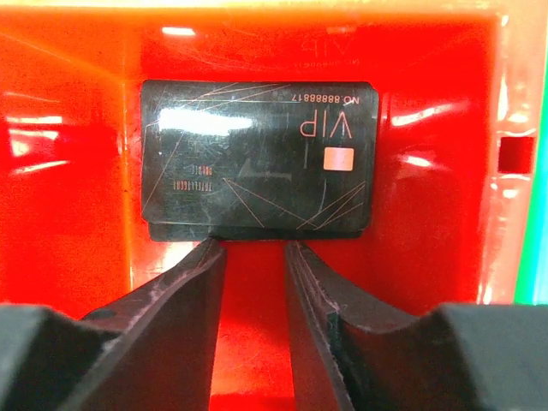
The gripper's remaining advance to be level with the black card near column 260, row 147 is 0.02 meters.
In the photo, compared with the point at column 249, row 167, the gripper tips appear lower.
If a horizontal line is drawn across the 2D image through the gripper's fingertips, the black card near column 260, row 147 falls above it.
